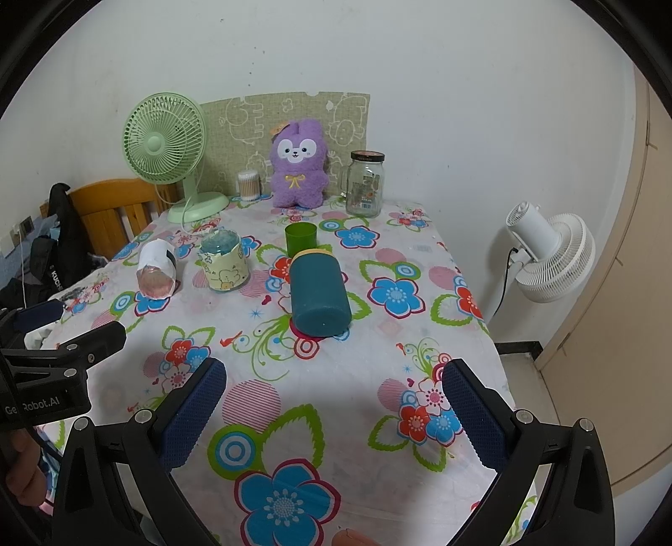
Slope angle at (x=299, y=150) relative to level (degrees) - 55 degrees
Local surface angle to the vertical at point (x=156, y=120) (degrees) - 12 degrees
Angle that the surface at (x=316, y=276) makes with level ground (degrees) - 6 degrees
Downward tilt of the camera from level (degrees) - 36 degrees
